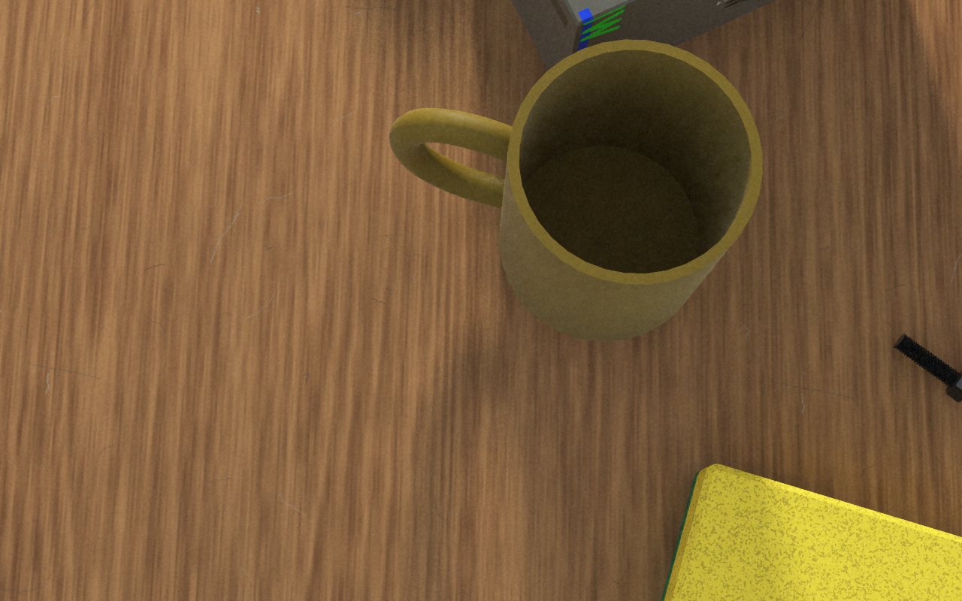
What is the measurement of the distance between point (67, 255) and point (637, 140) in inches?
7.52

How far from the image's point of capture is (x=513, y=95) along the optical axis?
472 mm

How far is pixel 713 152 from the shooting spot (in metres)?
0.414

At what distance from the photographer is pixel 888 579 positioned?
16.44 inches

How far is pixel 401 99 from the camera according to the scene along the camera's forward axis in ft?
1.547

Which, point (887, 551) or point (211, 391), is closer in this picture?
point (887, 551)

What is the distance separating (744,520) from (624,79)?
0.449 feet

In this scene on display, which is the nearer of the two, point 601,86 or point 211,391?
point 601,86

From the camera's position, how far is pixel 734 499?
422mm

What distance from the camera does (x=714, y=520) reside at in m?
0.420

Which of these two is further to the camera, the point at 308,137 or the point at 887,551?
the point at 308,137

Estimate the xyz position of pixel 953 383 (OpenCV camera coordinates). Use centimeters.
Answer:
(15.2, 2.7, 44.8)

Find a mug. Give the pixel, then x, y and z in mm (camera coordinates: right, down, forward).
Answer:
(606, 182), at (41, -39, 462)

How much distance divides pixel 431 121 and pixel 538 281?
0.058m

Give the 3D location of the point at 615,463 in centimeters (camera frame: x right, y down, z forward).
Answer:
(4.3, 5.3, 44.8)

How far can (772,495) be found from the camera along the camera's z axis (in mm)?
422

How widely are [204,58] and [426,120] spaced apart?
0.387 feet

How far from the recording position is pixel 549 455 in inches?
17.66
